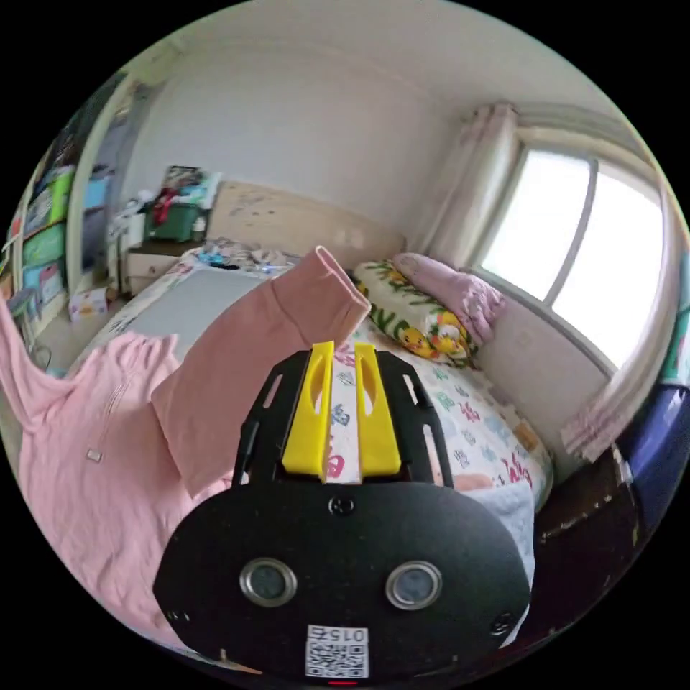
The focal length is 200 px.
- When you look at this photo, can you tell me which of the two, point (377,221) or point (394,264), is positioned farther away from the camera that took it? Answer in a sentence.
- Point (377,221) is deeper.
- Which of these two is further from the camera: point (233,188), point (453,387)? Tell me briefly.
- Probably point (233,188).
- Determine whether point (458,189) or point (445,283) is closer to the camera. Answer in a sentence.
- It looks like point (445,283) is nearer.
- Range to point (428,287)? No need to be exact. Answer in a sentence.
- Point (428,287) sits about 1.3 m away.
